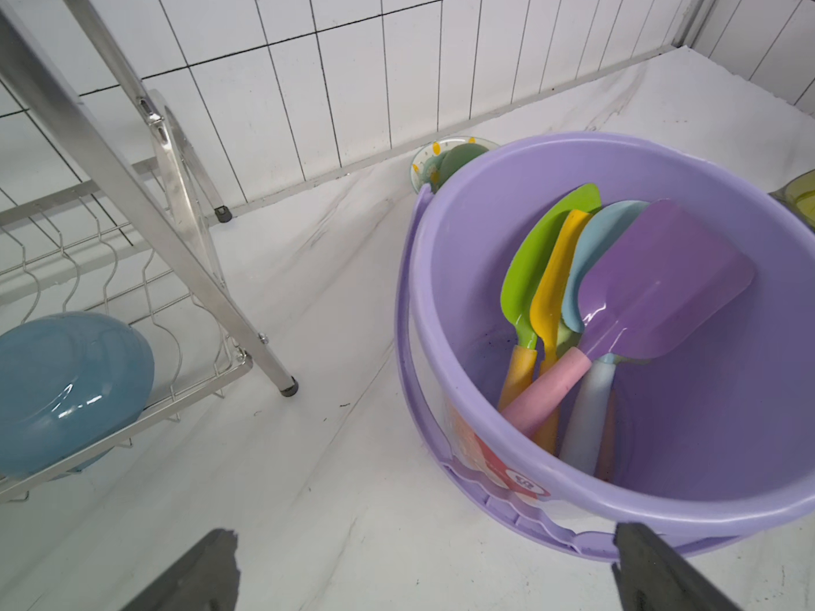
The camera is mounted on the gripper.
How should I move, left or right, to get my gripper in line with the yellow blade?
right

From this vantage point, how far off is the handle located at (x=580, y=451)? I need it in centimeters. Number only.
25.7

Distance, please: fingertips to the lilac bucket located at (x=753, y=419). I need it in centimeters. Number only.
19.9

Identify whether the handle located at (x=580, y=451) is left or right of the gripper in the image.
right

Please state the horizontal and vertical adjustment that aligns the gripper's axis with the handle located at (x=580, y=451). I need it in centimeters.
right 11.0 / down 9.9

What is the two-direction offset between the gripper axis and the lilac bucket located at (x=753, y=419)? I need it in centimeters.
right 17.2 / down 4.2

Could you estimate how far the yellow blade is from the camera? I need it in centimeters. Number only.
26.5

